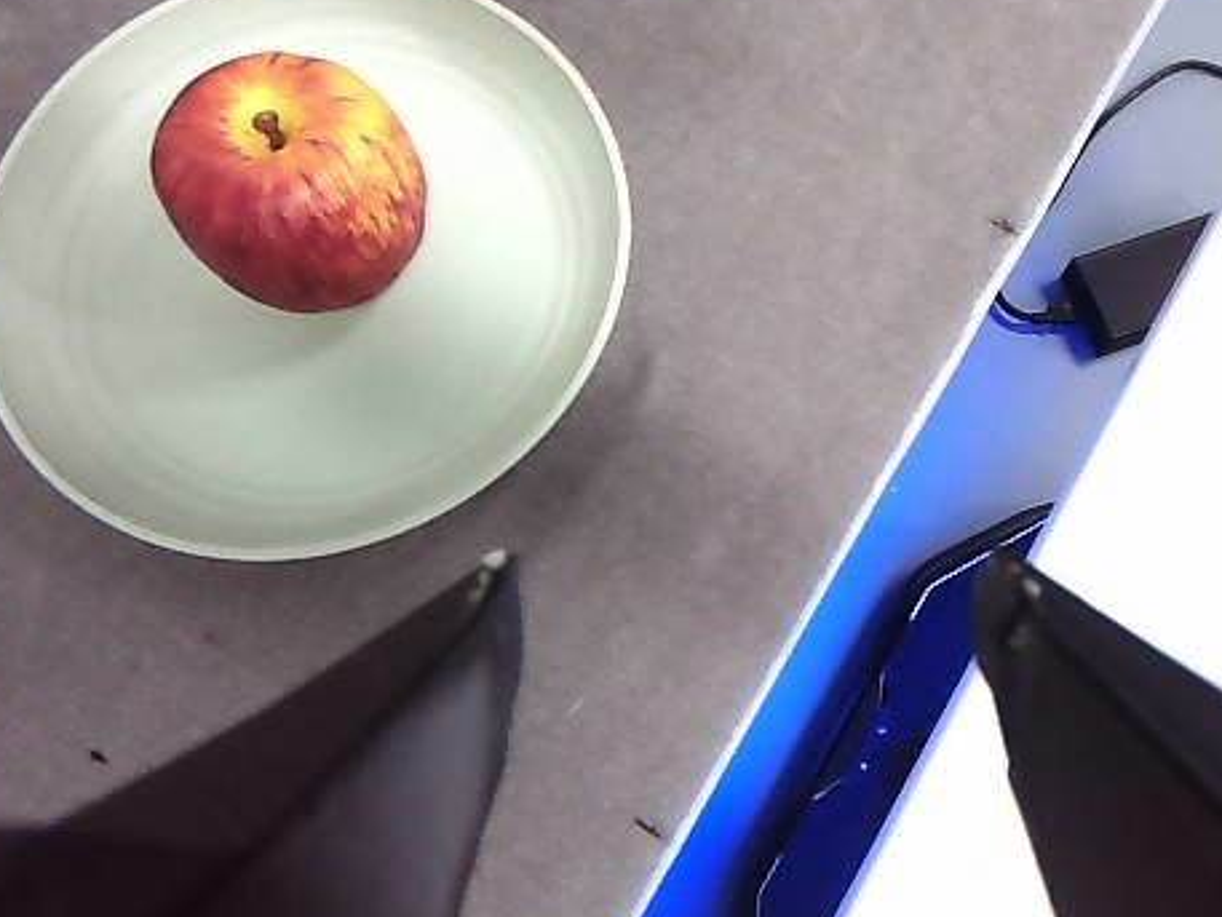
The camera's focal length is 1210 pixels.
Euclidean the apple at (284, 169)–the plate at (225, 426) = 9.2 cm
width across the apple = 7.9 cm
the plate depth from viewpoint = 37.7 cm
